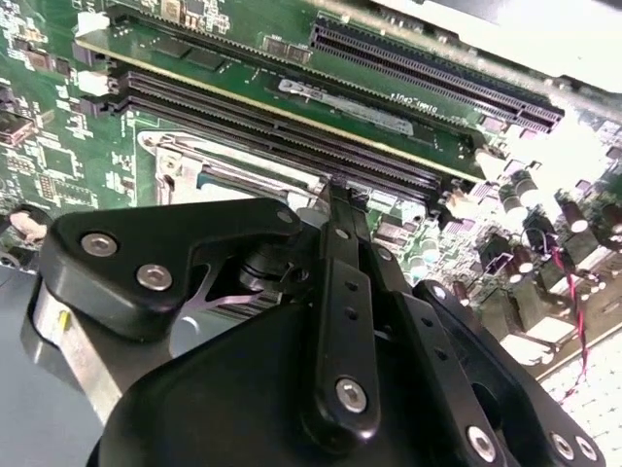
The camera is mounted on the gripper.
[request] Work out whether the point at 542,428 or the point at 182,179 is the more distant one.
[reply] The point at 182,179.
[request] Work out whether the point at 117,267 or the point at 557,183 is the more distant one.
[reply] The point at 557,183.
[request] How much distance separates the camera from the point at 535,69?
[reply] 6.7 centimetres.
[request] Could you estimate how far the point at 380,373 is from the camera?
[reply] 8.0 centimetres.
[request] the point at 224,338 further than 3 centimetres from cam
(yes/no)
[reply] Yes.
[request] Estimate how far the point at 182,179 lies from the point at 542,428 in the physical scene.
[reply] 15.5 centimetres.
